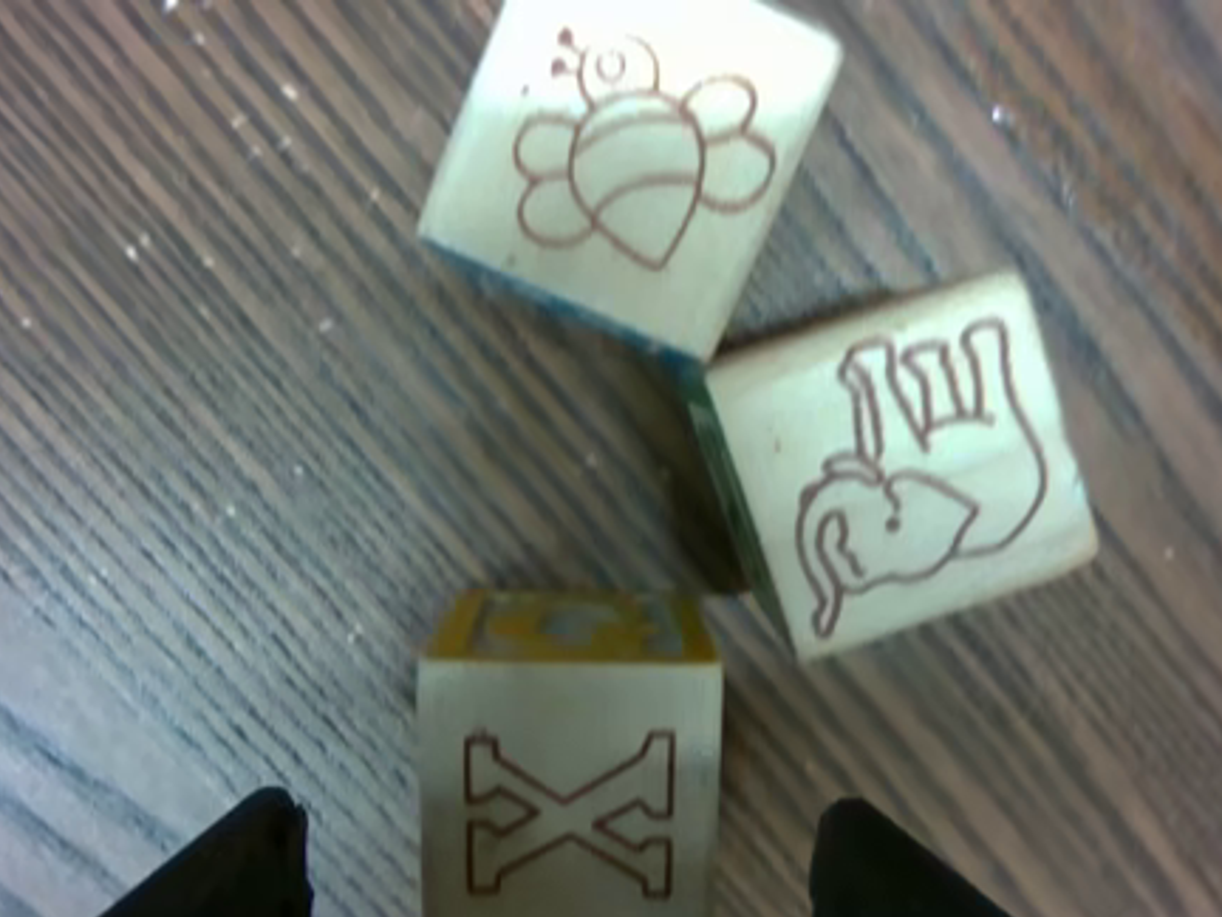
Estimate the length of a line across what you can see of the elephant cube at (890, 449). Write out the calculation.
Real size ~ 2.9 cm
Opposite edges: (847, 318), (945, 613)
Size in the image = sqrt((945 - 847)**2 + (613 - 318)**2) = 311 px
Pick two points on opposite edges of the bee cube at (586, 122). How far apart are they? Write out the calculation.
Real size ~ 2.9 cm
Opposite edges: (479, 74), (776, 207)
Size in the image = sqrt((776 - 479)**2 + (207 - 74)**2) = 325 px
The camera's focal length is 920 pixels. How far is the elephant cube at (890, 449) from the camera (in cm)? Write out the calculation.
Depth = focal length * real size / size in the image = 920 * 2.9 / 311 = 8.6 cm
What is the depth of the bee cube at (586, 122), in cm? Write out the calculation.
Depth = focal length * real size / size in the image = 920 * 2.9 / 325 = 8.2 cm
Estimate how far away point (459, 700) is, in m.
0.090
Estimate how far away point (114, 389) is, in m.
0.115
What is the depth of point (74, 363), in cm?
11.4
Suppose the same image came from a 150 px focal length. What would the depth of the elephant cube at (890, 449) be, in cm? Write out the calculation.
Depth = focal length * real size / size in the image = 150 * 2.9 / 311 = 1.4 cm
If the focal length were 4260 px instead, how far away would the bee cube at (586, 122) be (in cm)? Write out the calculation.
Depth = focal length * real size / size in the image = 4260 * 2.9 / 325 = 38.0 cm
